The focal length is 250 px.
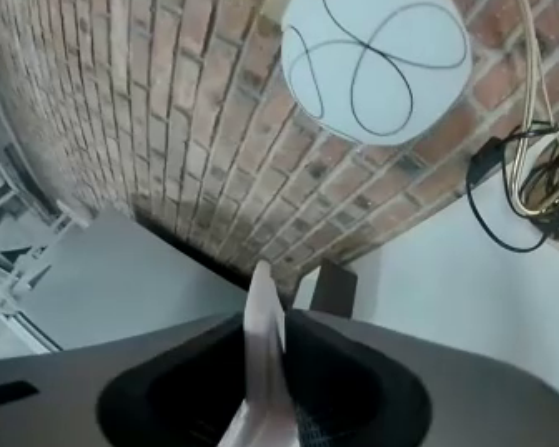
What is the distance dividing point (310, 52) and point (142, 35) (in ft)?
1.399

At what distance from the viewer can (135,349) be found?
68 millimetres

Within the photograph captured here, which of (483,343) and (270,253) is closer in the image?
(483,343)

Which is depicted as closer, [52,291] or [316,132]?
[316,132]

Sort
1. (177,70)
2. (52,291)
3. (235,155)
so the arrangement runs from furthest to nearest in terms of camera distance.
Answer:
(52,291), (235,155), (177,70)

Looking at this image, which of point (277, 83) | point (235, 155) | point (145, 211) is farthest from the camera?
point (145, 211)

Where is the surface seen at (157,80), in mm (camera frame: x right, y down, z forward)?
(-246, -279, 416)

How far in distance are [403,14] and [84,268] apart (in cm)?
97.2

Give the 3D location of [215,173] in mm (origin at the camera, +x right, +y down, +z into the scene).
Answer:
(-153, -118, 578)

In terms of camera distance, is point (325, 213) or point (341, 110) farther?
point (325, 213)

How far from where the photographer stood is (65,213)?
4.012ft

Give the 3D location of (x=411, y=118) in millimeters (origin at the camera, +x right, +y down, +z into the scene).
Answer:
(79, -60, 130)

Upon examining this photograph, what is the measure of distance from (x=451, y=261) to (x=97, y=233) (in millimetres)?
997

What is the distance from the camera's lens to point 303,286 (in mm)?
608

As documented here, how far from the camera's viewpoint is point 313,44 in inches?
4.61

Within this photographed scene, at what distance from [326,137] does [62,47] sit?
701mm

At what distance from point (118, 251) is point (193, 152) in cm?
50.5

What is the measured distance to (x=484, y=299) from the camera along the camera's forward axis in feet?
0.863

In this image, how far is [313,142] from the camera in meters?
0.412

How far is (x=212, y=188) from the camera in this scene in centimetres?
62.9

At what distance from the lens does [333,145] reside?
15.86 inches

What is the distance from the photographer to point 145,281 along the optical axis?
0.782 m

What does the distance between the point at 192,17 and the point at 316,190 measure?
385 millimetres
